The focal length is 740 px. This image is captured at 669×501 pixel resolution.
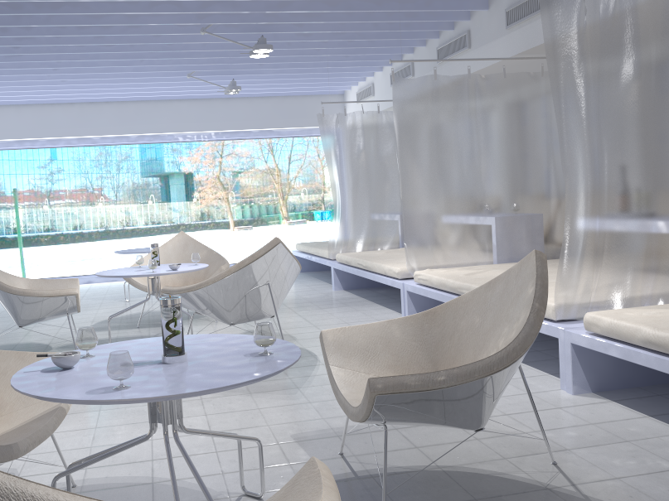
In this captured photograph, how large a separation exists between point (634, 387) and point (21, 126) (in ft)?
27.8

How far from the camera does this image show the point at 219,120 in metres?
10.2

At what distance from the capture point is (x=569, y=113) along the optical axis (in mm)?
3475

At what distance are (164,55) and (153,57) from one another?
109 mm

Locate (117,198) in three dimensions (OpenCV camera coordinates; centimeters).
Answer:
(-346, -83, 1157)

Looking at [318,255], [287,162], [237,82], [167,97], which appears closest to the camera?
[318,255]

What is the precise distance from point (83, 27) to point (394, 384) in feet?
16.6

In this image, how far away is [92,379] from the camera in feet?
6.36

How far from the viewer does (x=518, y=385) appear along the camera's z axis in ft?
12.1

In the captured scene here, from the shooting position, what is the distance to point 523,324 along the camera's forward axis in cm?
228

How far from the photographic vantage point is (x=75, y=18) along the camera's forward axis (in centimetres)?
567

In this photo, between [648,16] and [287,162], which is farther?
[287,162]

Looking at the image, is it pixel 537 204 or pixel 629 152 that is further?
pixel 537 204

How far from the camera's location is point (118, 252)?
7734 millimetres

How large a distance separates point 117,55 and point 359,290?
11.1ft

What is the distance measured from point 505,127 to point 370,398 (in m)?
4.11

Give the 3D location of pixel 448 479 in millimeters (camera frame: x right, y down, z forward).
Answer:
(384, 780, 2524)

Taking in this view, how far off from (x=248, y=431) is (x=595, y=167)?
1984mm

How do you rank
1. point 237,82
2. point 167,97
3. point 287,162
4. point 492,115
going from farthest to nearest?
point 287,162
point 167,97
point 237,82
point 492,115

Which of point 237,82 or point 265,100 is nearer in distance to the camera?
point 237,82

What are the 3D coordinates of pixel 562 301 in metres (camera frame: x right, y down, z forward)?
(1.08, 0.24, 3.54)

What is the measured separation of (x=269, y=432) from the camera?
10.2ft

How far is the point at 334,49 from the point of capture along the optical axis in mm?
7624
